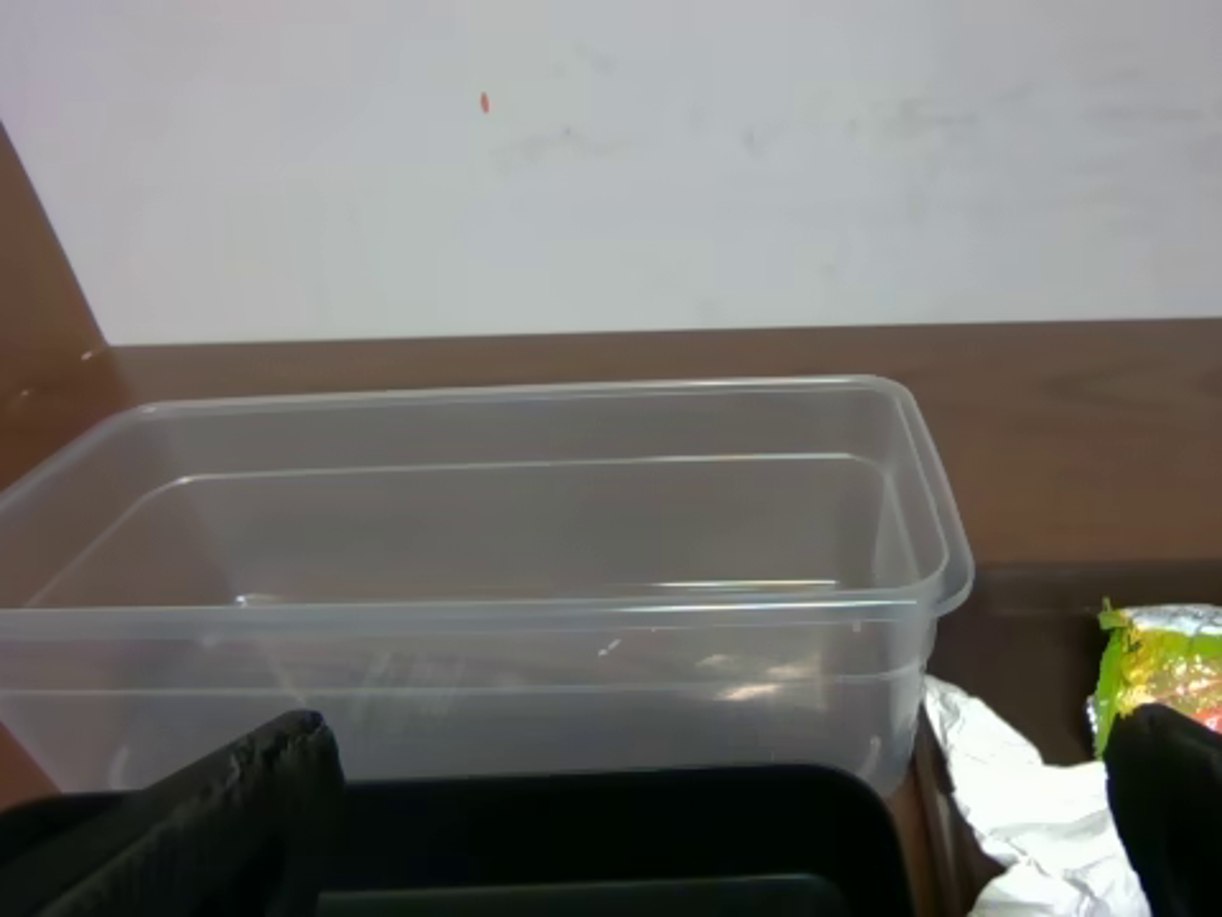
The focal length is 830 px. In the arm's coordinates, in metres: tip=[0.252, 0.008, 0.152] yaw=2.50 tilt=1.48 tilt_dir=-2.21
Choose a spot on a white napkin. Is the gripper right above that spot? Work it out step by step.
White napkin: at (1032, 806)
Spot straight below the gripper: below the picture
Error right in the picture ~ 0.091 m
Error up in the picture ~ 0.097 m
Picture right, in the arm's axes = (cos(yaw), sin(yaw)) = (cos(2.50), sin(2.50)) = (-0.801, 0.598)
Picture up, in the arm's axes = (-sin(yaw), cos(yaw)) = (-0.598, -0.801)
Move = error right * picture right + error up * picture up = 0.091 * (-0.801, 0.598) + 0.097 * (-0.598, -0.801) = (-0.131, -0.023) m
Target = tip + move = (0.252, 0.008) + (-0.131, -0.023) = (0.121, -0.015) m
Distance to move = sqrt((-0.131)**2 + (-0.023)**2) = 0.133 m
Lined up (within 0.02 m)? 0.133 >= 0.02, so no
